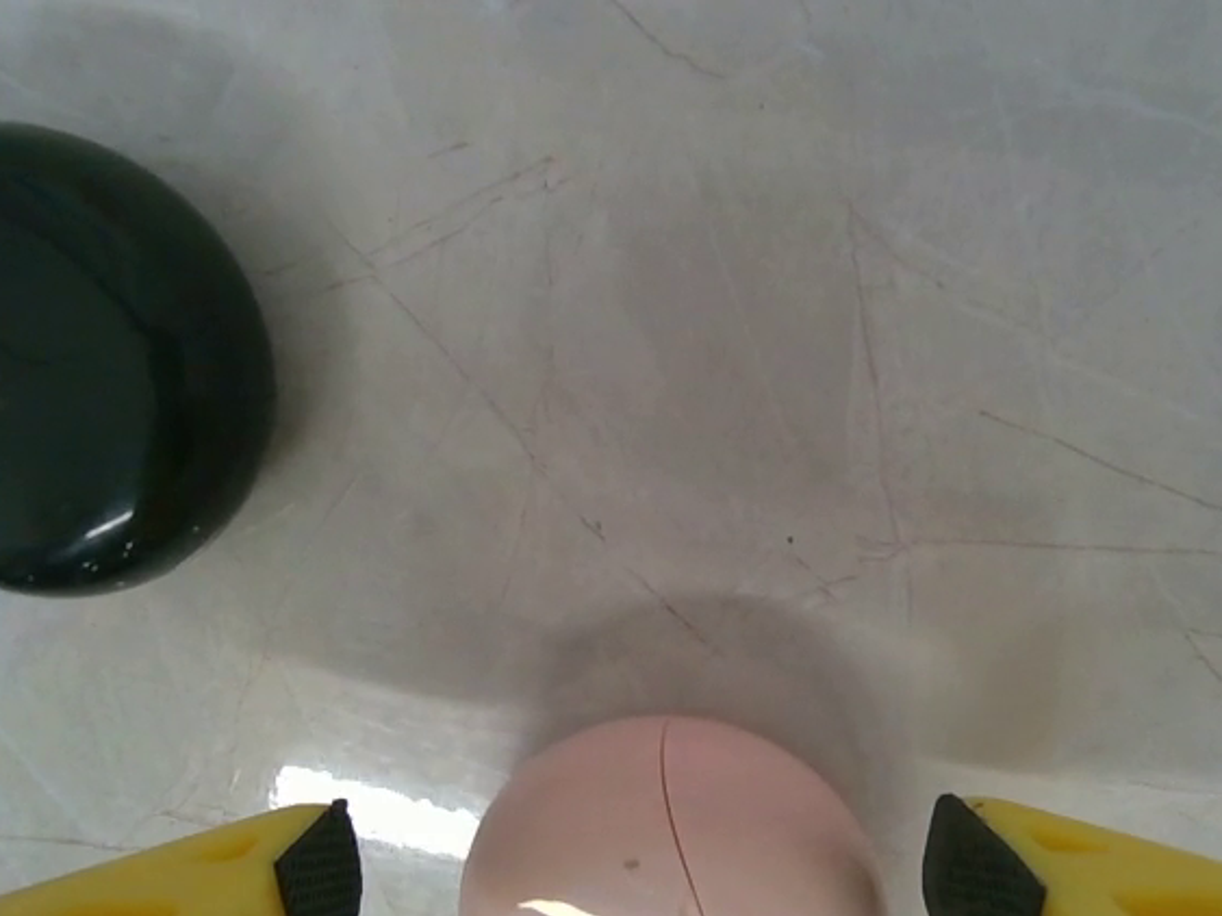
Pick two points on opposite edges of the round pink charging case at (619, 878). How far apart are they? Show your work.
True span ≈ 4.6 cm
Edge pixels: (463, 878), (877, 878)
Span in the image = 877 - 463 = 414 px
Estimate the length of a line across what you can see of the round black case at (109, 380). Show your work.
True span ≈ 4.5 cm
Edge pixels: (109, 150), (109, 589)
Span in the image = 589 - 150 = 439 px
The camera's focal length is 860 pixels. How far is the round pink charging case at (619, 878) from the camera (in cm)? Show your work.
Depth = focal length * true span / span in the image = 860 * 4.6 / 414 = 9.6 cm
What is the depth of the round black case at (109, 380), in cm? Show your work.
Depth = focal length * true span / span in the image = 860 * 4.5 / 439 = 8.8 cm
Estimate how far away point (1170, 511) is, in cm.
9.2
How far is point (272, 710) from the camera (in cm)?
11.3
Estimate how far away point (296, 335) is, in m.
0.099
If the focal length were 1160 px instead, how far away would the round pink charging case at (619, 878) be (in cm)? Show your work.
Depth = focal length * true span / span in the image = 1160 * 4.6 / 414 = 12.9 cm
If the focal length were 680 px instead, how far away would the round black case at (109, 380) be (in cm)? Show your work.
Depth = focal length * true span / span in the image = 680 * 4.5 / 439 = 7.0 cm
